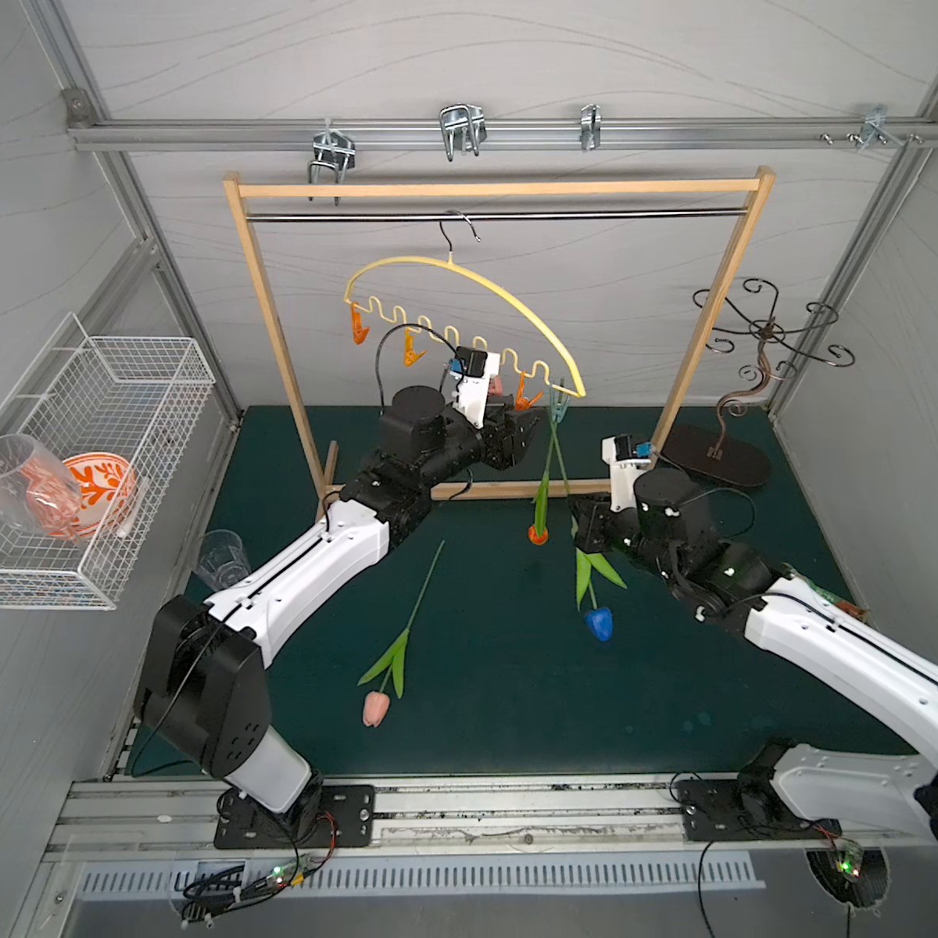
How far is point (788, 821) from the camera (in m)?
0.650
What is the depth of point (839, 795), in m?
0.565
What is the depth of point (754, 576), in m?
0.553
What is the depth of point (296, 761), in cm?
63.7
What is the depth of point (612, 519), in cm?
68.0
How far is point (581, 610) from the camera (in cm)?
74.2
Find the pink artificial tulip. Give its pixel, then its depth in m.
(377, 707), 0.819 m
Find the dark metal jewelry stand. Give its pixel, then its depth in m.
(716, 452), 1.138 m
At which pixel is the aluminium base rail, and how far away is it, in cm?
(409, 814), 76.7 cm
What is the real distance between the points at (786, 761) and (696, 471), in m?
0.558
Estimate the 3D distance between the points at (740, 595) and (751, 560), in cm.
4.6
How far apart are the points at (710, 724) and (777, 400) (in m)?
0.732
